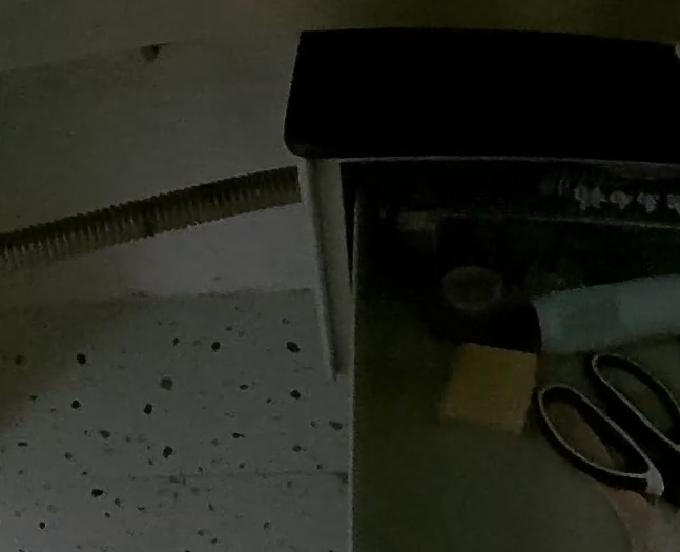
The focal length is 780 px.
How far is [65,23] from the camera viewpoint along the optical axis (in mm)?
225

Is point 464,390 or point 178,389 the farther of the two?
point 178,389

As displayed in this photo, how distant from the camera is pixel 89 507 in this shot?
0.862m

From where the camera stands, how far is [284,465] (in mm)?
879

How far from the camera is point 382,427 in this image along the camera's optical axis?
39.7 centimetres

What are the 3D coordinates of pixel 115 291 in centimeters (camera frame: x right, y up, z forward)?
(-31.6, -1.2, 107.5)

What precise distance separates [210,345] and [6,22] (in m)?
0.808

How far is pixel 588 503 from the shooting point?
36.4 centimetres

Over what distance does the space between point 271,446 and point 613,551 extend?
0.596m

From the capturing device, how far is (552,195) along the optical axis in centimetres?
42.7

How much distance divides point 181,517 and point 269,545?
0.111 metres

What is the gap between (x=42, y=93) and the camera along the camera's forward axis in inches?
30.87

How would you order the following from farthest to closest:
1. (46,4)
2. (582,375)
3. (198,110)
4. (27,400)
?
1. (27,400)
2. (198,110)
3. (582,375)
4. (46,4)

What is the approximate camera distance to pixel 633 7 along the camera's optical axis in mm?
216

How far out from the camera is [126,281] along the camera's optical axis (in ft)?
3.489

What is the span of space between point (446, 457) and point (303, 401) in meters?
0.566

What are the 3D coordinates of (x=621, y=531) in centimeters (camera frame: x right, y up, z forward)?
(13.9, -12.3, 35.3)

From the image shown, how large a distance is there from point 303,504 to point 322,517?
2.8cm

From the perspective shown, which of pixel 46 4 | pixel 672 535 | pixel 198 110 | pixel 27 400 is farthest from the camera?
pixel 27 400

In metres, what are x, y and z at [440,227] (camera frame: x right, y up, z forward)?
(0.055, 0.027, 0.432)

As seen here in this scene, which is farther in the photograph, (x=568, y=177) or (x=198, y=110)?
(x=198, y=110)

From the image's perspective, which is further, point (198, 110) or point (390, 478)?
point (198, 110)

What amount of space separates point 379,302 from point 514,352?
0.079m
